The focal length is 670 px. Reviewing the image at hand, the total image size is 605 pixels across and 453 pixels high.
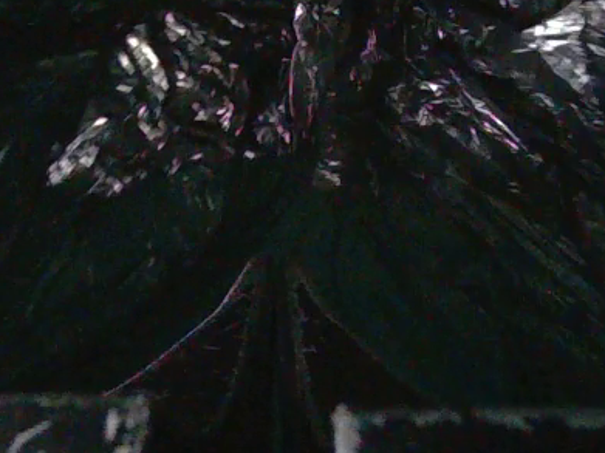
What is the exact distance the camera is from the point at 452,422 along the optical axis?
0.034 meters

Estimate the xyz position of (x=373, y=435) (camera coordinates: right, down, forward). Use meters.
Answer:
(0.003, 0.010, 0.033)

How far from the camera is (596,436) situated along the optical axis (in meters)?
0.033

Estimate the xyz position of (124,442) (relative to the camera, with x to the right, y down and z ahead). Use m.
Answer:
(-0.008, 0.010, 0.032)

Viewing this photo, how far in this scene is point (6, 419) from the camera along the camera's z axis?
1.30 inches

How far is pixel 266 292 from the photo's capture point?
0.387 ft

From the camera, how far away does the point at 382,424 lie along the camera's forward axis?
1.32 inches

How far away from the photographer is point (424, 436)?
0.033m

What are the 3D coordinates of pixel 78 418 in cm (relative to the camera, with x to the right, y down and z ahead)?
(-1.1, 0.9, 3.3)

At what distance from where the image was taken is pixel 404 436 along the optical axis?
1.29 inches

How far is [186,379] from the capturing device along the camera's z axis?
0.083 meters

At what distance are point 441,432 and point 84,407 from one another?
1.8 cm

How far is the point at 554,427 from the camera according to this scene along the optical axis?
3.4cm
